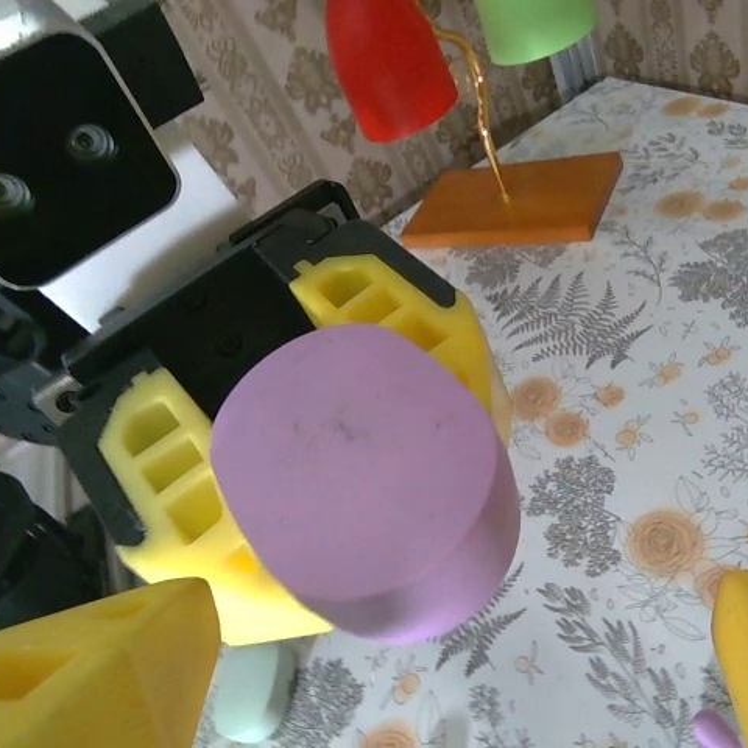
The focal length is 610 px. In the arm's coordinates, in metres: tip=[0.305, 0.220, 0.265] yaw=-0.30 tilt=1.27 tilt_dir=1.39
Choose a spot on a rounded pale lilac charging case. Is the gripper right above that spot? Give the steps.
Rounded pale lilac charging case: at (362, 466)
Going straight down, the gripper lands at: (465, 605)
Offset right in the image ≈ -0.009 m
Offset up in the image ≈ 0.015 m
Image right, in the arm's axes = (cos(yaw), sin(yaw)) = (cos(-0.30), sin(-0.30)) = (0.955, -0.296)
Image up, in the arm's axes = (-sin(yaw), cos(yaw)) = (0.296, 0.955)
Move = offset right × image right + offset up × image up = -0.009 × (0.955, -0.296) + 0.015 × (0.296, 0.955) = (-0.004, 0.017) m
Target = tip + move = (0.305, 0.220) + (-0.004, 0.017) = (0.301, 0.237) m
Length of the move = √((-0.004)² + 0.017²) = 0.017 m
Lined up (within 0.02 m)? 0.017 < 0.02, so yes
